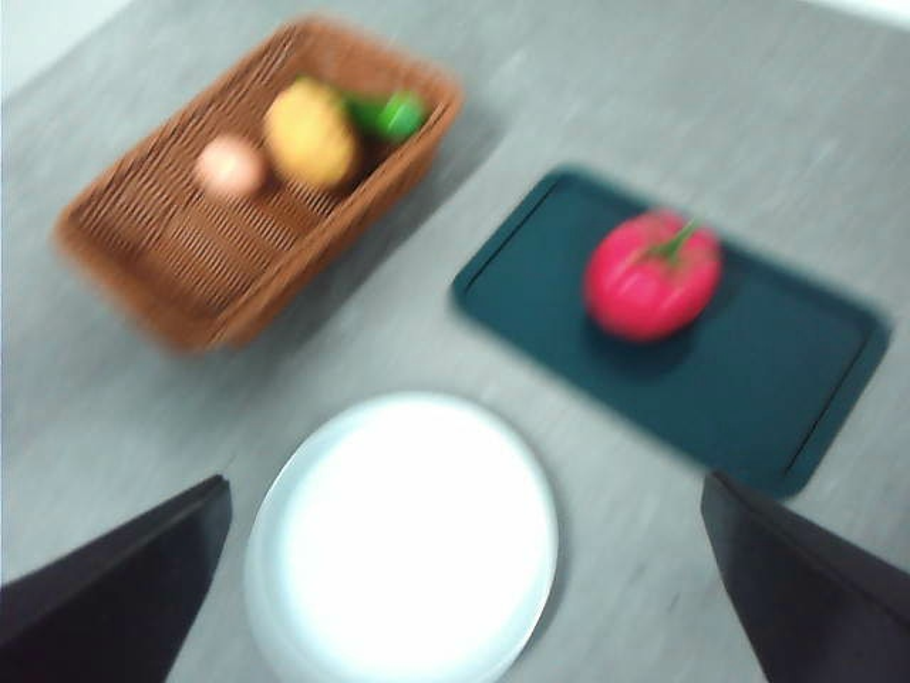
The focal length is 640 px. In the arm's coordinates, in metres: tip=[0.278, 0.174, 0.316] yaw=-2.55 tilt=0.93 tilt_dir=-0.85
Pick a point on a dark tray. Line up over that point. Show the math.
Dark tray: pixel (754, 387)
Where the gripper would land: (553, 654)
Error right in the picture ≈ 0.141 m
Error up in the picture ≈ 0.154 m
Picture right, in the arm's axes = (cos(yaw), sin(yaw)) = (cos(-2.55), sin(-2.55)) = (-0.830, -0.558)
Picture up, in the arm's axes = (-sin(yaw), cos(yaw)) = (0.558, -0.830)
Move = error right × picture right + error up × picture up = 0.141 × (-0.830, -0.558) + 0.154 × (0.558, -0.830) = (-0.031, -0.206) m
Target = tip + move = (0.278, 0.174) + (-0.031, -0.206) = (0.247, -0.032) m
Length of the move = √((-0.031)² + (-0.206)²) = 0.208 m
Lined up to begin with (within 0.02 m)? 0.208 ≥ 0.02, so no
